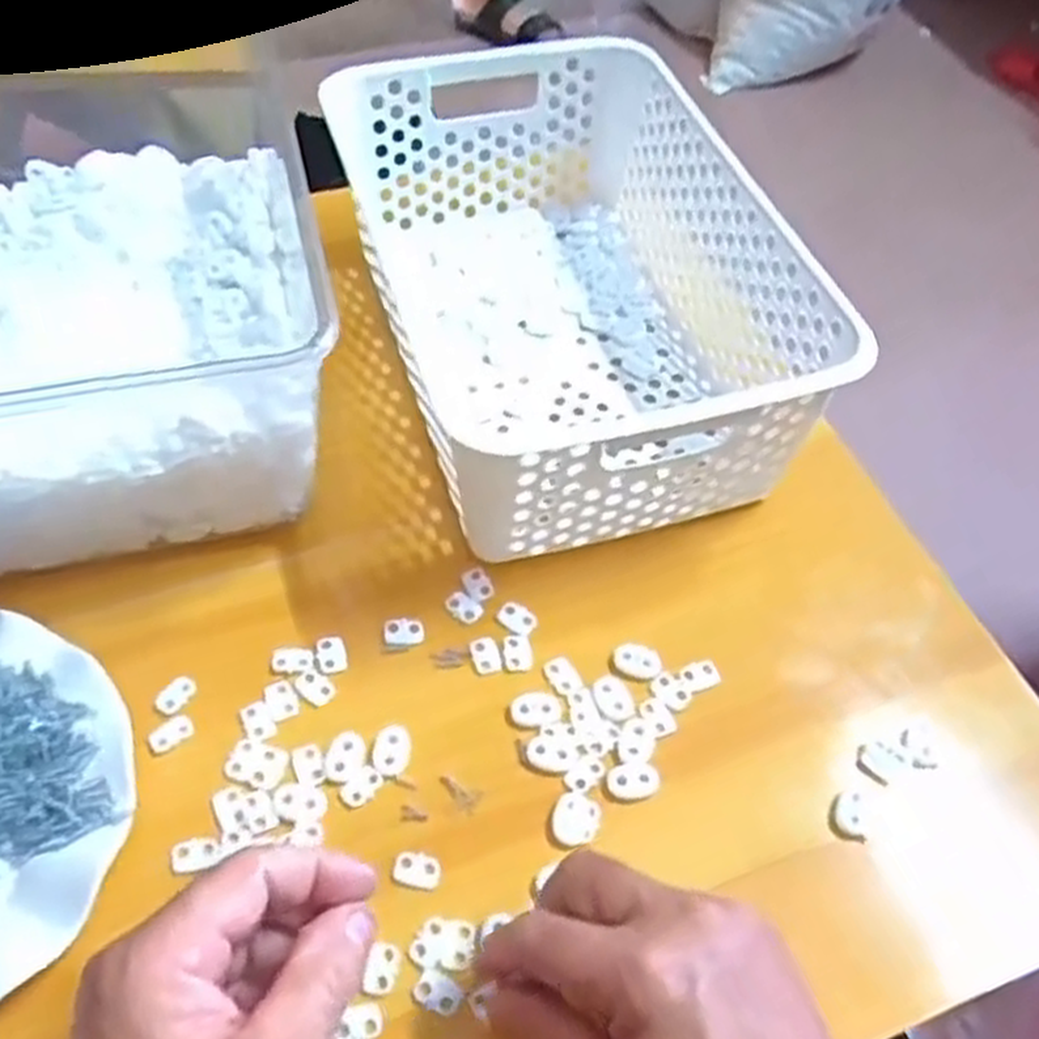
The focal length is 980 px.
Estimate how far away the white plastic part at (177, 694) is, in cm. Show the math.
Endpoints: (192, 679), (158, 713)
Physical span ≈ 2.2 cm
Span in pixels = √((192 - 158)² + (713 - 679)²) = 48 px
Distance = focal length · physical span / span in pixels = 980 · 2.2 / 48 = 44.9 cm
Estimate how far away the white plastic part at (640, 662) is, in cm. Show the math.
Endpoints: (611, 662), (662, 662)
Physical span ≈ 2.4 cm
Span in pixels = 662 - 611 = 51 px
Distance = focal length · physical span / span in pixels = 980 · 2.4 / 51 = 46.1 cm
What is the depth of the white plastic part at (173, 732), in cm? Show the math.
Endpoints: (149, 748), (192, 721)
Physical span ≈ 2.3 cm
Span in pixels = √((192 - 149)² + (748 - 721)²) = 51 px
Distance = focal length · physical span / span in pixels = 980 · 2.3 / 51 = 44.2 cm
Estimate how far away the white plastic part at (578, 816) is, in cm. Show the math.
Endpoints: (574, 791), (574, 848)
Physical span ≈ 2.4 cm
Span in pixels = 848 - 791 = 57 px
Distance = focal length · physical span / span in pixels = 980 · 2.4 / 57 = 41.3 cm
